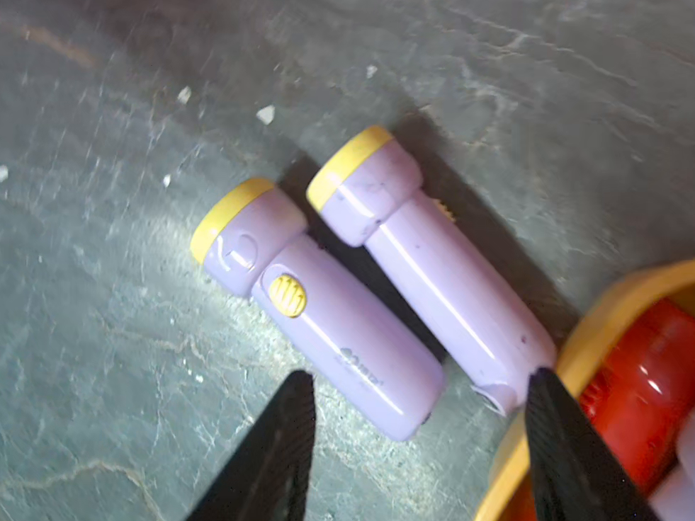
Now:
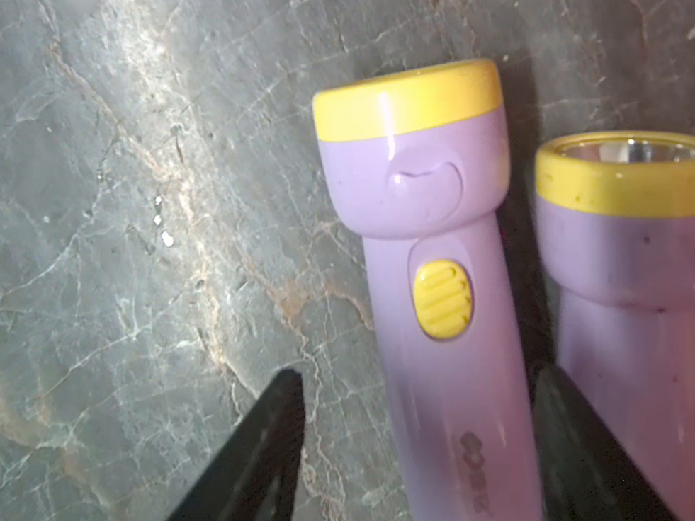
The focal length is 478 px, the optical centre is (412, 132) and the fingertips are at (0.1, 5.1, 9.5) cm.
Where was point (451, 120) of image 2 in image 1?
[232, 216]
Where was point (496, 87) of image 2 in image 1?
[256, 186]
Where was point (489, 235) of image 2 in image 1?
[302, 249]
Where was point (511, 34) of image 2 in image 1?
[289, 148]
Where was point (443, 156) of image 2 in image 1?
[237, 233]
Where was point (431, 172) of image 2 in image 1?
[238, 244]
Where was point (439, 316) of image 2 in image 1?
[288, 304]
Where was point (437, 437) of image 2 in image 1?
[330, 362]
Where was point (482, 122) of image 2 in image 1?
[251, 206]
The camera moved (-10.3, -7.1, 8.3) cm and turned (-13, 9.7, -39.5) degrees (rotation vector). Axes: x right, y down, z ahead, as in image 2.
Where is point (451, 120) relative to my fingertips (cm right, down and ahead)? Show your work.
Same point in image 1: (232, 216)
Lens distortion: small
Without the rotation = (232, 216) rotated by (13, -9.7, 39.5) degrees = (158, -59)
Parallax in x = 158 - 451 = -293 px
Pixels from centre = 158 - 412 = -254 px
Depth = (focal length × move right - pixels from centre × move ahead) / parallax = (478 × (-10.3) - (-254) × 8.3) / (-293) = (-4923.4 - (-2108.2)) / (-293) = -2815.2 / (-293) = 9.6 cm
Right of the camera = (x - centre x) × depth / focal length = (451 - 412) × 9.6 / 478 = 0.8 cm
Down from the camera = (y - centre y) × depth / focal length = (120 - 132) × 9.6 / 478 = -0.2 cm
From the fingertips = (right, down, depth) - fingertips = (0.8, -0.2, 9.6) - (0.1, 5.1, 9.5) = (0.7, -5.3, 0.1) cm
If I closed now, would that point be between the fingertips? no
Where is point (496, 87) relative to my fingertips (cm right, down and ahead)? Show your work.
Same point in image 1: (256, 186)
Lens distortion: small
Without the rotation = (256, 186) rotated by (13, -9.7, 39.5) degrees = (200, -67)
Parallax in x = 200 - 496 = -296 px
Pixels from centre = 200 - 412 = -212 px
Depth = (focal length × move right - pixels from centre × move ahead) / parallax = (478 × (-10.3) - (-212) × 8.3) / (-296) = (-4923.4 - (-1759.6)) / (-296) = -3163.8 / (-296) = 10.7 cm
Right of the camera = (x - centre x) × depth / focal length = (496 - 412) × 10.7 / 478 = 1.9 cm
Down from the camera = (y - centre y) × depth / focal length = (87 - 132) × 10.7 / 478 = -1.0 cm
From the fingertips = (right, down, depth) - fingertips = (1.9, -1.0, 10.7) - (0.1, 5.1, 9.5) = (1.8, -6.1, 1.2) cm
If I closed now, would that point be between the fingertips? no
